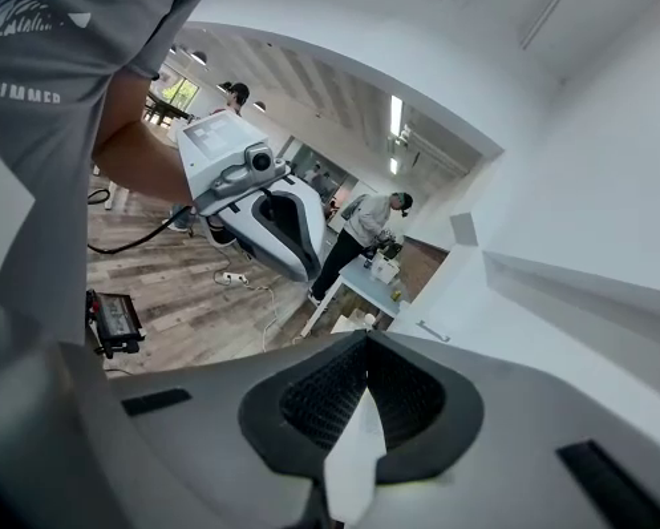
<question>Is point (436,129) located more distant from the camera compared to point (295,197)? True or false?</question>
<answer>true</answer>
<question>farther from camera: point (207,133) or point (502,201)? Reply in plain English.</question>
<answer>My answer is point (502,201).</answer>
<question>Straight-line distance, point (295,197) to point (363,303) (mm)? Reply in plain English.</question>
<answer>It's about 3268 mm.</answer>
<question>Is point (445,307) nearer to the camera than point (363,303), or the other way round? Reply in plain English.</question>
<answer>Point (445,307), it seems.</answer>
<question>Can you tell how far point (477,301) is from the camera (mm)? Reply in plain English.</question>
<answer>It's about 913 mm away.</answer>
